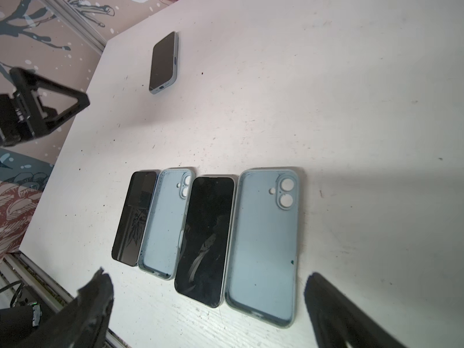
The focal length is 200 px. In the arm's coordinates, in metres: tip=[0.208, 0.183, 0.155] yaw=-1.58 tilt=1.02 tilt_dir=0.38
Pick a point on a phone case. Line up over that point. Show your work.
Phone case: at (260, 283)
Where the gripper would land: (280, 275)
Error right in the picture ~ -0.022 m
Error up in the picture ~ -0.008 m
Picture right, in the arm's axes = (cos(yaw), sin(yaw)) = (cos(-1.58), sin(-1.58)) = (-0.009, -1.000)
Picture up, in the arm's axes = (-sin(yaw), cos(yaw)) = (1.000, -0.009)
Move = error right * picture right + error up * picture up = -0.022 * (-0.009, -1.000) + (-0.008) * (1.000, -0.009) = (-0.008, 0.022) m
New position = tip + move = (0.208, 0.183) + (-0.008, 0.022) = (0.200, 0.205) m
Distance to move = sqrt((-0.008)**2 + 0.022**2) = 0.023 m
Lined up to begin with (within 0.02 m)? 0.023 >= 0.02, so no
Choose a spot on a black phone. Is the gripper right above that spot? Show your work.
Black phone: at (200, 267)
Where the gripper would land: (280, 275)
Error right in the picture ~ -0.096 m
Error up in the picture ~ 0.008 m
Picture right, in the arm's axes = (cos(yaw), sin(yaw)) = (cos(-1.58), sin(-1.58)) = (-0.009, -1.000)
Picture up, in the arm's axes = (-sin(yaw), cos(yaw)) = (1.000, -0.009)
Move = error right * picture right + error up * picture up = -0.096 * (-0.009, -1.000) + 0.008 * (1.000, -0.009) = (0.009, 0.096) m
New position = tip + move = (0.208, 0.183) + (0.009, 0.096) = (0.217, 0.279) m
Distance to move = sqrt(0.009**2 + 0.096**2) = 0.096 m
Lined up (within 0.02 m)? 0.096 >= 0.02, so no
